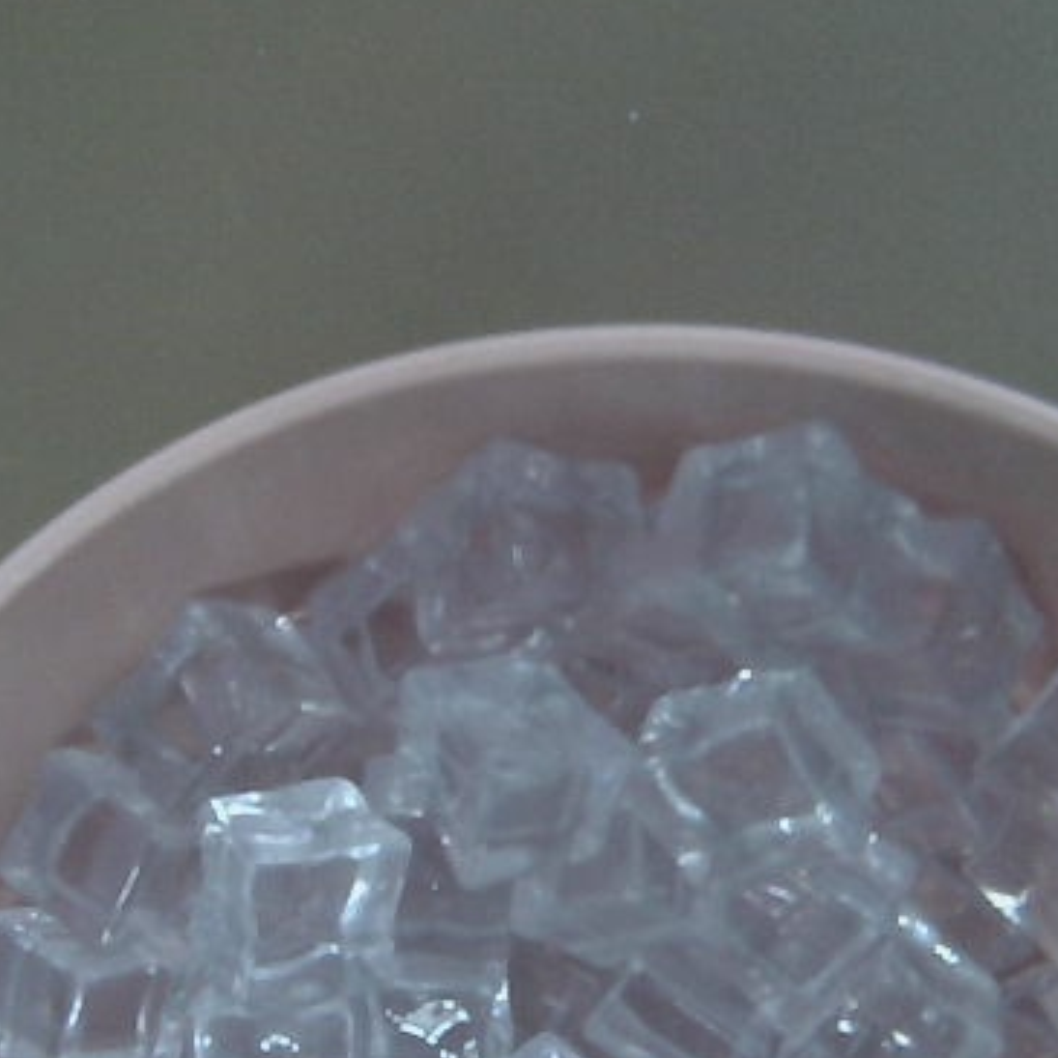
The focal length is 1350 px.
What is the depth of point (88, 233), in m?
0.238
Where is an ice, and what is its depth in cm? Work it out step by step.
Position in the image: (302, 868)
Edge pixels: (301, 784), (301, 1001)
Size in the image = 1001 - 784 = 217 px
Actual size ≈ 3.0 cm
Depth = focal length · actual size / size in the image = 1350 · 3.0 / 217 = 18.7 cm
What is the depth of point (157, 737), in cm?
18.3
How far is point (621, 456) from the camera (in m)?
0.172
